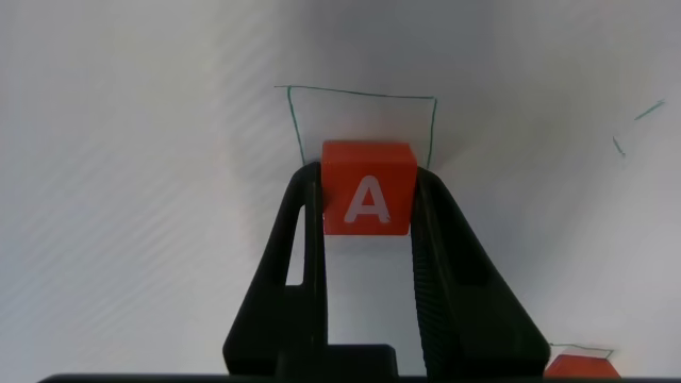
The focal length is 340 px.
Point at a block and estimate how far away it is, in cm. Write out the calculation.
Pixel: (367, 168)
Edges: (322, 188), (414, 188)
Size in pixels = 414 - 322 = 92 px
Real size ~ 2.9 cm
Depth = focal length * real size / size in pixels = 340 * 2.9 / 92 = 10.7 cm
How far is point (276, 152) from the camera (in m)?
0.121
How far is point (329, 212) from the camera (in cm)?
11.2
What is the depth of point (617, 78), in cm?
11.0
